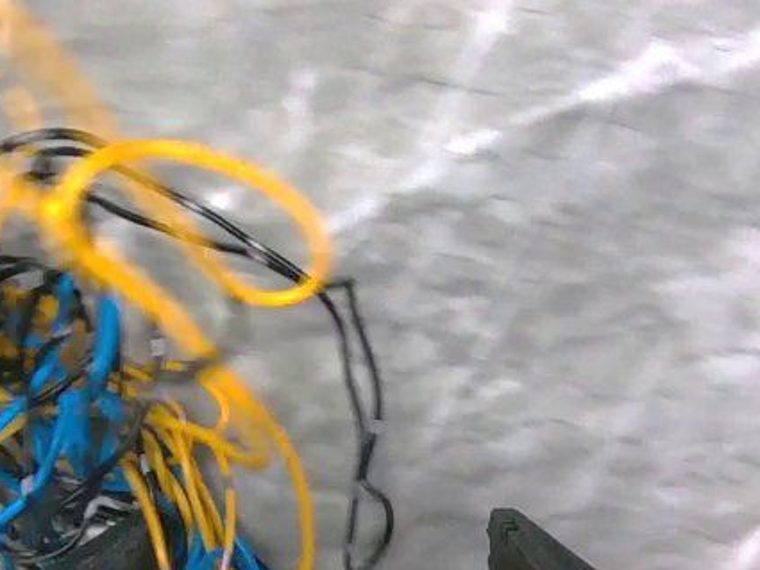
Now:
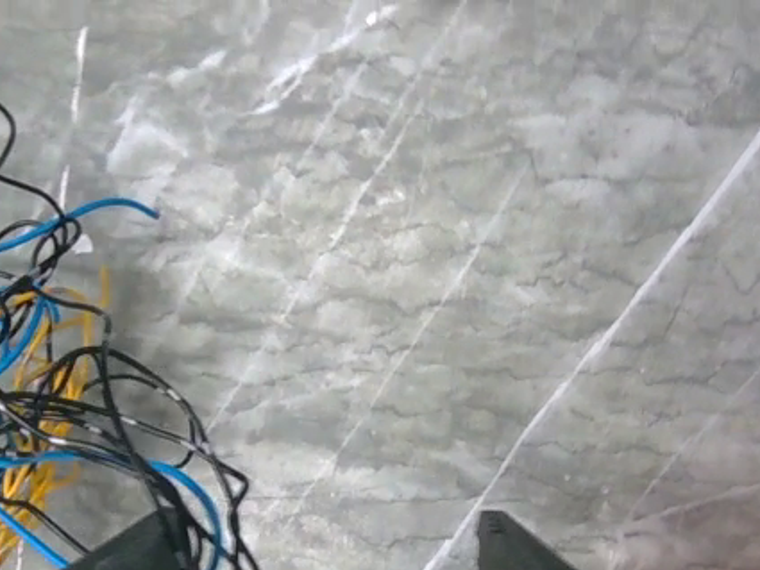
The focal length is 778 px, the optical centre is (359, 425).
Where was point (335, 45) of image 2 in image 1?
[411, 183]
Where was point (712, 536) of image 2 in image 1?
out of view
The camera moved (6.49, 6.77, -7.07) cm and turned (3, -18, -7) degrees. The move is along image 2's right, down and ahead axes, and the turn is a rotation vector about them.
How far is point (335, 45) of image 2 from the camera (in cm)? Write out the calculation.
In image 1: (411, 183)
Lens distortion: small
Corrected for the turn = (411, 183) rotated by (-3, 18, 7) degrees = (697, 234)
Disparity in x = 697 − 335 = 362 px
Pixels from centre = 697 − 359 = 338 px
Depth = (focal length × move right − pixels from centre × move ahead) / disparity = (778 × 6.49 − 338 × (-7.07)) / 362 = (5049.22 − (-2389.66)) / 362 = 7438.88 / 362 = 20.5 cm
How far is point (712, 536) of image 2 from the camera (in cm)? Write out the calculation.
In image 1: out of view, so can't triangulate
Depth by eye ≈ 20.1 cm
